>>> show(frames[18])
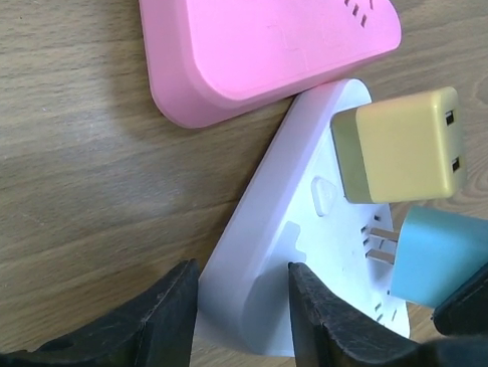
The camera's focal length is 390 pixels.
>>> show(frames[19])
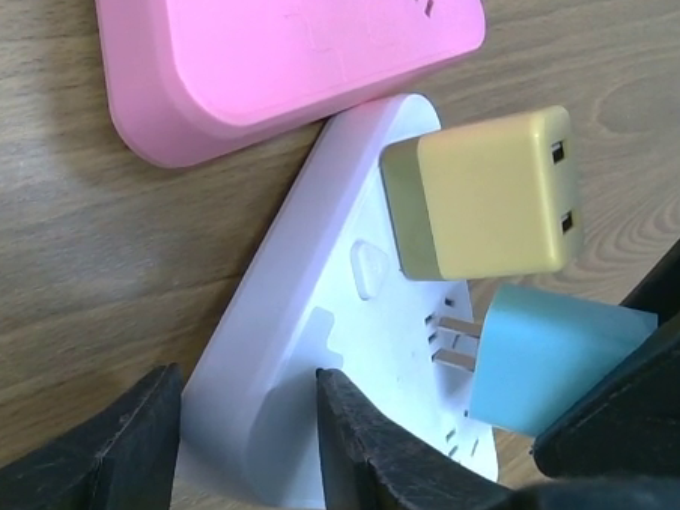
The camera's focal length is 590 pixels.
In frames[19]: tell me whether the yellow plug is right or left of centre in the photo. right
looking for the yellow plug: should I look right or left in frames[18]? right
